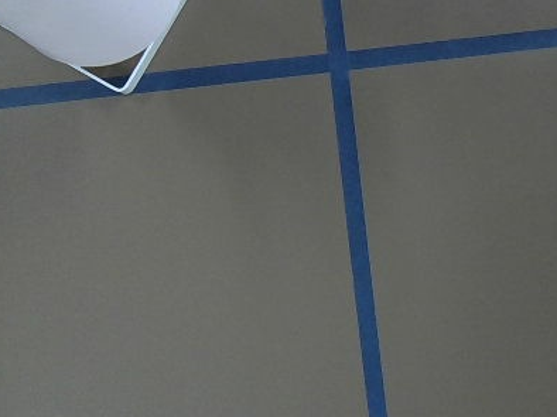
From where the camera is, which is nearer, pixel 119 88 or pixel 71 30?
pixel 71 30

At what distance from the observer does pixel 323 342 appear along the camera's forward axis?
0.355m

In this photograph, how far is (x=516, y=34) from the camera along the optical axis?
1.128ft

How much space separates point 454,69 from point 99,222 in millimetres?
205

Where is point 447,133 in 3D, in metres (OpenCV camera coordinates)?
(0.090, -0.040, 0.347)

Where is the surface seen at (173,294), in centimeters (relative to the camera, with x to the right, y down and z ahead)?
(-5.6, 4.6, 35.3)

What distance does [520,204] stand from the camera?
0.350m

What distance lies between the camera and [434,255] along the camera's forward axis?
1.154 ft

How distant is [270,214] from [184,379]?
0.326 feet

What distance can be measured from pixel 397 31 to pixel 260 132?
0.090 m

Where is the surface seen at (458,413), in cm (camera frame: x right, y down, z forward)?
(9.8, 11.1, 35.7)

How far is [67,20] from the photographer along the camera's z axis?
0.215 m

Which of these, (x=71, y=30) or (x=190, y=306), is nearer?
(x=71, y=30)

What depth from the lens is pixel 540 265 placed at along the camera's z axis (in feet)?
1.155

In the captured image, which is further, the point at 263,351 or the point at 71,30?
the point at 263,351

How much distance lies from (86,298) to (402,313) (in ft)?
0.550

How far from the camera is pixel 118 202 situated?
34.9 cm

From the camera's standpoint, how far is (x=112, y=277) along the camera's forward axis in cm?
35.2

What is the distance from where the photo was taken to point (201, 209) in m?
0.350

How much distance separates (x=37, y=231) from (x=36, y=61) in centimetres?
8.9

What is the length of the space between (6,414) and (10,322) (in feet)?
0.161
